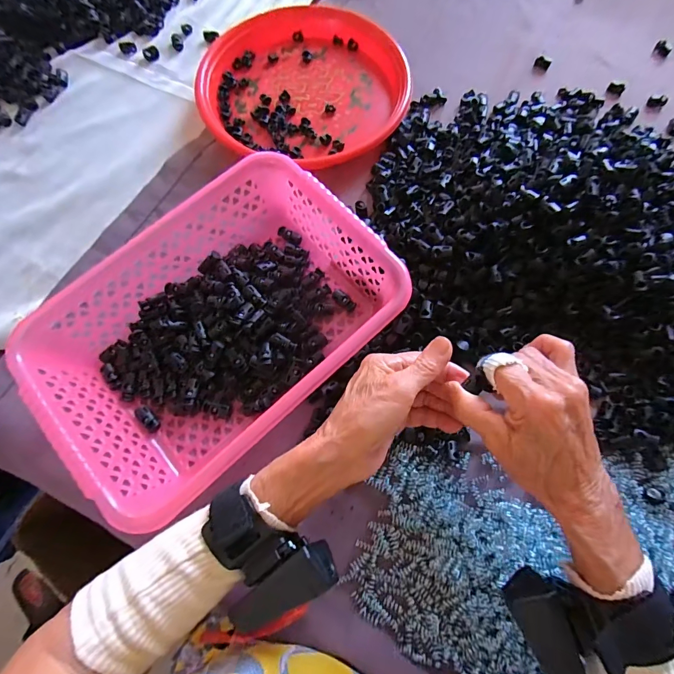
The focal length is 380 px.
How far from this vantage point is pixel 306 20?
523 millimetres

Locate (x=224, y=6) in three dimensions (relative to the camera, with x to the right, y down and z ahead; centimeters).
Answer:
(-16.0, -47.9, 55.5)

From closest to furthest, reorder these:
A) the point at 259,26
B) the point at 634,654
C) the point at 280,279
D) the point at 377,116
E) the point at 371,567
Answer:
1. the point at 634,654
2. the point at 371,567
3. the point at 280,279
4. the point at 377,116
5. the point at 259,26

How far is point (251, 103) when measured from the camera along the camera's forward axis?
0.488 m

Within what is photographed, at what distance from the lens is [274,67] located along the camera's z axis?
0.503 metres

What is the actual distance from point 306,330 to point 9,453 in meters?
0.322

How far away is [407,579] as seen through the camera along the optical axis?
325 millimetres

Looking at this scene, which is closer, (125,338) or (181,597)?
(181,597)

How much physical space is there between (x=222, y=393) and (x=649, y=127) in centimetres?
58.8

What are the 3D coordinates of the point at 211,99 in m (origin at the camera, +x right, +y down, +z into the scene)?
(-0.151, -0.291, 0.472)

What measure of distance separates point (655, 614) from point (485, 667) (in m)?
0.148

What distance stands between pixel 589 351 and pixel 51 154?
670mm

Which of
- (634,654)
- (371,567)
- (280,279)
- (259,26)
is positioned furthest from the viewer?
(259,26)

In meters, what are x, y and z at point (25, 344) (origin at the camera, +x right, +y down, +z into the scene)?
(-0.268, 0.006, 0.350)

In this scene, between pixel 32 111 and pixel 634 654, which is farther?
pixel 32 111

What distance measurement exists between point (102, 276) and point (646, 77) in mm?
687

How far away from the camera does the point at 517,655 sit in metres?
0.294

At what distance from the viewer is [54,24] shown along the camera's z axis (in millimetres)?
540

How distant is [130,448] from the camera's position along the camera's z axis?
0.355 m

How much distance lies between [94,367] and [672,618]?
50.3 cm

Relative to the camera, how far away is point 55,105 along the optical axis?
1.734 ft

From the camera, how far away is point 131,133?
50.1cm

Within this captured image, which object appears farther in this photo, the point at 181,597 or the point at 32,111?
the point at 32,111
